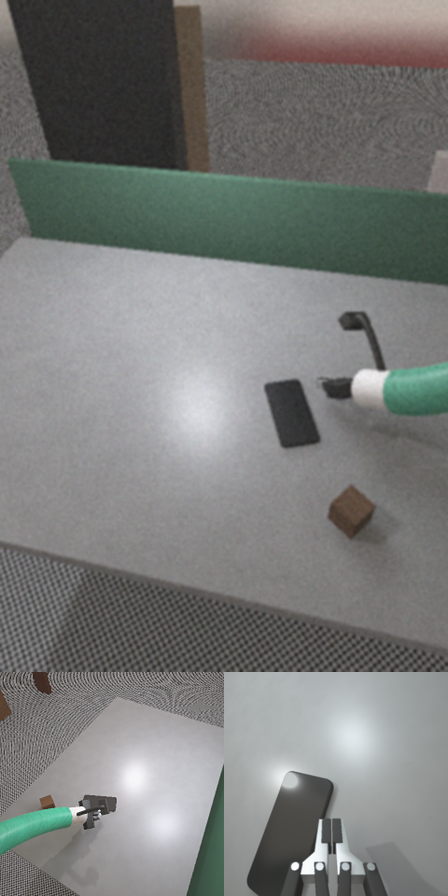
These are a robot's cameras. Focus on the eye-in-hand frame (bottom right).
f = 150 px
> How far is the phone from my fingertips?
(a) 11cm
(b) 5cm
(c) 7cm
(c) 7cm
